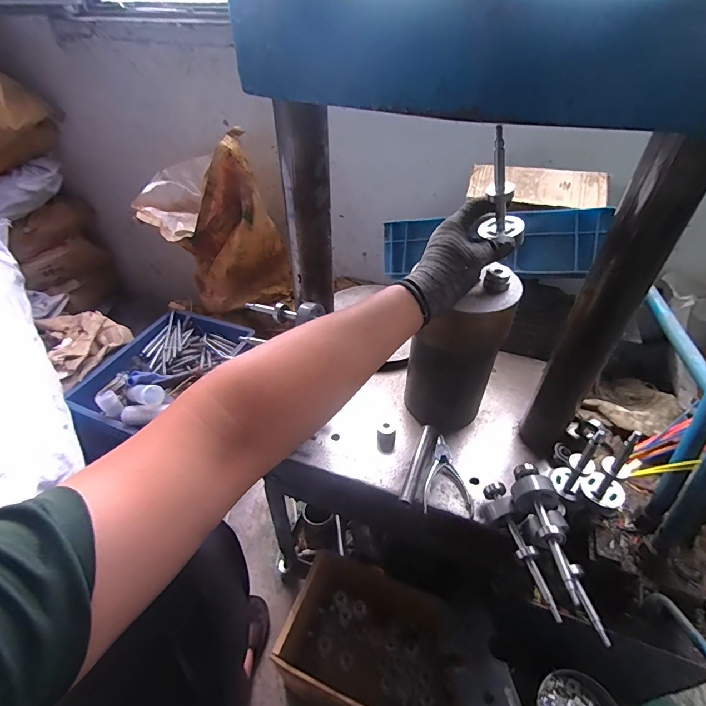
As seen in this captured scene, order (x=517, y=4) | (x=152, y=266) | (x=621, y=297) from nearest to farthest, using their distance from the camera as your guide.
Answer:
1. (x=517, y=4)
2. (x=621, y=297)
3. (x=152, y=266)

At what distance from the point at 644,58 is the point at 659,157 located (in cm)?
10.9

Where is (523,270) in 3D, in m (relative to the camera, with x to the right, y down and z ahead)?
(0.339, -0.164, 0.793)

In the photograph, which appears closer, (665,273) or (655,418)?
(655,418)

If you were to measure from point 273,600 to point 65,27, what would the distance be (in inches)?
63.49

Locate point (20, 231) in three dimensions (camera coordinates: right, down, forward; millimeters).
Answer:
(-1087, -397, 1306)

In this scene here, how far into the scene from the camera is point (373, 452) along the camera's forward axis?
649 millimetres

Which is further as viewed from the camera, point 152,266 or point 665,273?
point 152,266

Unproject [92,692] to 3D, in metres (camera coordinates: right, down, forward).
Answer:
(-0.255, 0.332, 0.390)

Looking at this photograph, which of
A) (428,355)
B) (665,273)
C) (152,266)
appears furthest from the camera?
(152,266)

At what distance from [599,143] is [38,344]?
1302mm

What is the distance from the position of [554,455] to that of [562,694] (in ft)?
1.238

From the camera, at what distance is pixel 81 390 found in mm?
988

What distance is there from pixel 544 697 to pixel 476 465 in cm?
37.5

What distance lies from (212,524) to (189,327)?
3.232ft

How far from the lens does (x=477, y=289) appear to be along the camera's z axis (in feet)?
1.782

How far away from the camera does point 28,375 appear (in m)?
0.783

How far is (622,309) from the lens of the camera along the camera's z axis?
476 mm

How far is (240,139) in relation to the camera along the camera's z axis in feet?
3.386

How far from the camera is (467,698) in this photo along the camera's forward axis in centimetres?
60.4

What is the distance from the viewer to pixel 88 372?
1.008 m

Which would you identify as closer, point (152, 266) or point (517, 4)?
point (517, 4)

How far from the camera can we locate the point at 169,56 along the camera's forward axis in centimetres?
108.0
